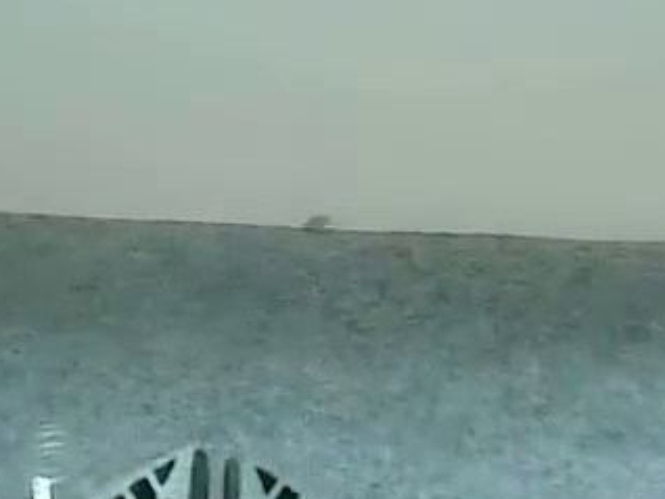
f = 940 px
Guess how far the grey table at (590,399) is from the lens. ~390 millimeters
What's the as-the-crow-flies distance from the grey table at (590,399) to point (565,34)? ~163 millimeters
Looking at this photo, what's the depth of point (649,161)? ~465 millimeters
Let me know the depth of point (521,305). ~439 millimeters
